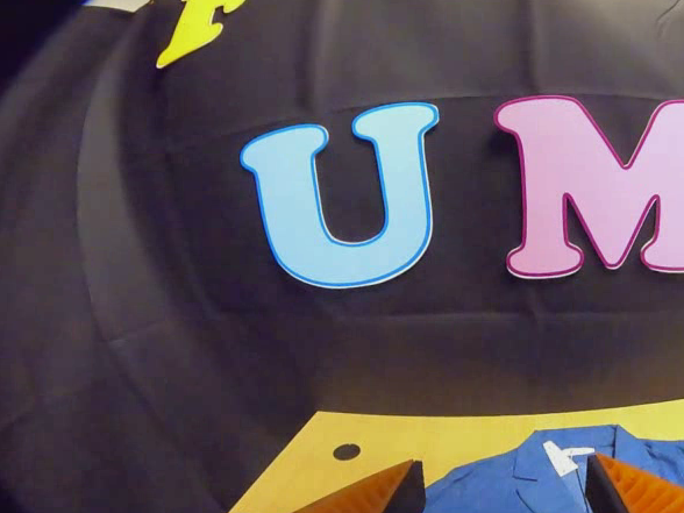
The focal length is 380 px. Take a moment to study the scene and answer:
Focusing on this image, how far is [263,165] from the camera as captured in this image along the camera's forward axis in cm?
59.5

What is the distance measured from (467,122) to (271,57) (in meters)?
0.366

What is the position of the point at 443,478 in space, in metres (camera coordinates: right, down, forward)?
(0.115, 0.355, 0.427)

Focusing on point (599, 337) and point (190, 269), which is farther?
point (190, 269)

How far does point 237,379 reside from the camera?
0.766m

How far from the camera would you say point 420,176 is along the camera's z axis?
1.606 feet

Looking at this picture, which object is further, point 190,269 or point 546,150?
point 190,269

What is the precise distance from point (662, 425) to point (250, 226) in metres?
0.780

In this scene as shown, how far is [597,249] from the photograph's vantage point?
1.313 ft

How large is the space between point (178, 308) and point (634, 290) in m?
0.861

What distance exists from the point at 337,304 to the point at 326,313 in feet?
0.103

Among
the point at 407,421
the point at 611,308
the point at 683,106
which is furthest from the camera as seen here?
the point at 407,421

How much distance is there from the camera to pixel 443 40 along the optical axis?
0.425 meters

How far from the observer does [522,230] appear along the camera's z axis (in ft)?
1.452

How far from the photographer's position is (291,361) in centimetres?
68.7

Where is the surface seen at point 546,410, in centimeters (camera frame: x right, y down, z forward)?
(32.2, 29.3, 49.7)

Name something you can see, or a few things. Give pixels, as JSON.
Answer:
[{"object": "booth", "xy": [105, 282]}]

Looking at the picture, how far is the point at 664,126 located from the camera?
320mm
